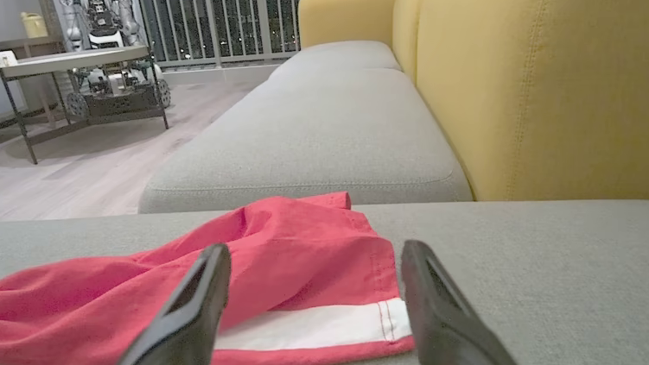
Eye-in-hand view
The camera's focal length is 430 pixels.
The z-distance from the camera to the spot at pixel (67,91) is 252 cm.
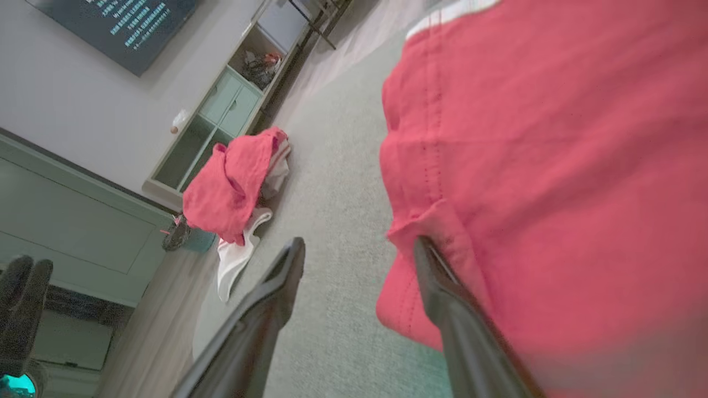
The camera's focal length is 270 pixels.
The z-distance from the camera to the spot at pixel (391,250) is 16 cm.
